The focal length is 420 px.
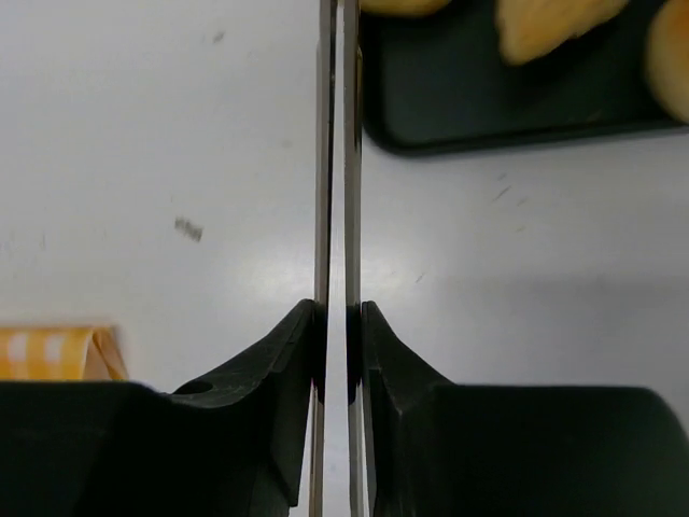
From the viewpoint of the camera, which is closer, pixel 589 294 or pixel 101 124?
pixel 589 294

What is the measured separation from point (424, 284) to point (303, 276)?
0.313ft

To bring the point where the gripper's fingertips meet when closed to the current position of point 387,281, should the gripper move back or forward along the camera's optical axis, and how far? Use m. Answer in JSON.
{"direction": "forward", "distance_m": 0.164}

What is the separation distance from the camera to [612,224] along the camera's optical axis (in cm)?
27.0

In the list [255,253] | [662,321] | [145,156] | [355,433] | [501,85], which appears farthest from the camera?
[145,156]

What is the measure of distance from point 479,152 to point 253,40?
0.212 metres

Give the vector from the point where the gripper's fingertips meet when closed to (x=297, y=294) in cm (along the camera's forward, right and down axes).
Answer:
(18.5, -3.9, 1.2)

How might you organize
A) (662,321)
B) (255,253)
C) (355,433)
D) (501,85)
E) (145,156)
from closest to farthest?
(662,321) < (501,85) < (355,433) < (255,253) < (145,156)

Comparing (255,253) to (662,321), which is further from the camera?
(255,253)

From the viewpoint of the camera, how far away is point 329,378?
0.322 meters

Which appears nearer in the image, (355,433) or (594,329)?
(594,329)

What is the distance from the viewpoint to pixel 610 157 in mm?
271

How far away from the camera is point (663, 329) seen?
0.850ft

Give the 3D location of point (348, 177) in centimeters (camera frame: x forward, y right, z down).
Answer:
(32.4, -0.5, -6.0)

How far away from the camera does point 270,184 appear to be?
344mm

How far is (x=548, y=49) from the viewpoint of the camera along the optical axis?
242 millimetres

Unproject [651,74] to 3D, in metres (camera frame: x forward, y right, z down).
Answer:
(0.244, 0.174, -0.105)

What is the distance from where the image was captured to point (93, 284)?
0.398 m

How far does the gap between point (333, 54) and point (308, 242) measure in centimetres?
15.0

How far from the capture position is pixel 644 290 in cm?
26.3

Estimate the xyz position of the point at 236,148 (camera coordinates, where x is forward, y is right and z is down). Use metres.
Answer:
(0.355, -0.099, -0.090)

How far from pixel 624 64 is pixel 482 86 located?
0.088m

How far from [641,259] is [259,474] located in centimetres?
28.2

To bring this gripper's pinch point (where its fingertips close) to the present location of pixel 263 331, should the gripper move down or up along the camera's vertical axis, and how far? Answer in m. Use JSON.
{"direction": "down", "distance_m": 0.042}

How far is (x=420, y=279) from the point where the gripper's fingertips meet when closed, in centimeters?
16.5

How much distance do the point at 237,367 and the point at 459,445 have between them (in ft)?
0.213

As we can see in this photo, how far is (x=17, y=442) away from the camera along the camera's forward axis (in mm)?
31
